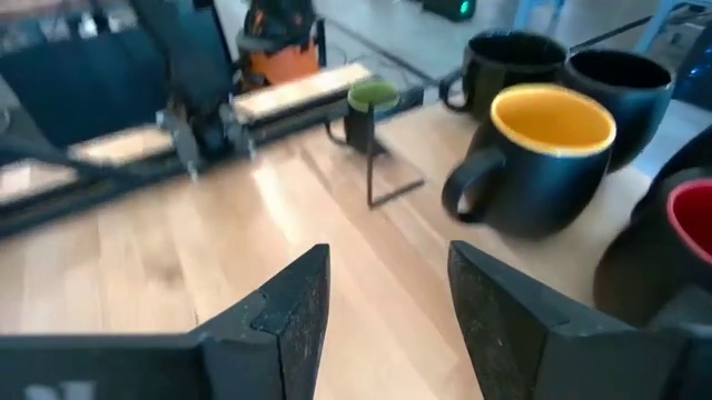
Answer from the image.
In the pointing direction, the distance still to close between the jaws and the yellow mug @ x=552, y=156 is six inches.
To line up with the yellow mug @ x=552, y=156, the gripper must shift right.
